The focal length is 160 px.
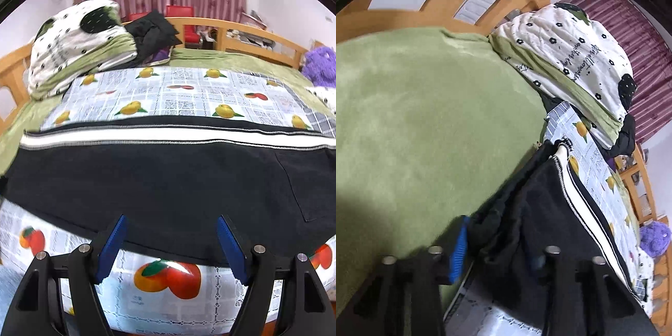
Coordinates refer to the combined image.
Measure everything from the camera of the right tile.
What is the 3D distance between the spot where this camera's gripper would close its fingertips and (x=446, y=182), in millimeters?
50

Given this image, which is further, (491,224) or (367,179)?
(491,224)

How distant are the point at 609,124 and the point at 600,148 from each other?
10.7 centimetres

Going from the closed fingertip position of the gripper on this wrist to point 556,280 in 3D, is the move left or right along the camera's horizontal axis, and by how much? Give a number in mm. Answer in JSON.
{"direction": "right", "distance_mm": 32}

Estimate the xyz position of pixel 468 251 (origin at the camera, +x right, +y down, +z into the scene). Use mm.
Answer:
(-24, 58, 98)

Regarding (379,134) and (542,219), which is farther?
(542,219)

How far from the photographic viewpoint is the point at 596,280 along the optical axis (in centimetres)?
5.0

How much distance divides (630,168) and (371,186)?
135.5 cm

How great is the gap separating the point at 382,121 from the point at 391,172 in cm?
4.9

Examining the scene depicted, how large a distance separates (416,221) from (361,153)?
0.06 m

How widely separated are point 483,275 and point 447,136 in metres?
0.12

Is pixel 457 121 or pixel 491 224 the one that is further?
pixel 457 121

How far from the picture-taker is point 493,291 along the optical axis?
8.5 centimetres

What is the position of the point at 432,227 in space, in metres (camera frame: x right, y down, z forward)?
(-0.046, 0.038, 0.091)

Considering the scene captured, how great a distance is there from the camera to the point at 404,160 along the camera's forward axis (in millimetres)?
101

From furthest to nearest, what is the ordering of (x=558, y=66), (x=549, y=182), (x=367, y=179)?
(x=558, y=66), (x=549, y=182), (x=367, y=179)

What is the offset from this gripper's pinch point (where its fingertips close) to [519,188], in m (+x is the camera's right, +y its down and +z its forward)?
(0.024, -0.024, 0.026)

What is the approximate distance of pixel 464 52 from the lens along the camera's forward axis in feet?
0.97

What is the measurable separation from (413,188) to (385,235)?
38 mm

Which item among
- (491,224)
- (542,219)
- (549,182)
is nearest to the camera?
(491,224)

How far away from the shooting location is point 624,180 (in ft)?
3.26

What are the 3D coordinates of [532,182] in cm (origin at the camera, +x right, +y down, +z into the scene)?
(2.9, 1.5, 15.9)

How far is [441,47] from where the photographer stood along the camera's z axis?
232 millimetres

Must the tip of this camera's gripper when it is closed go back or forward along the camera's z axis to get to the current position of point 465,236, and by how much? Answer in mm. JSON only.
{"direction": "back", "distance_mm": 33}

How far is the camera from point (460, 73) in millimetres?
225

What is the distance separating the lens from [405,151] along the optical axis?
105mm

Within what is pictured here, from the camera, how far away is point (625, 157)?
162.3cm
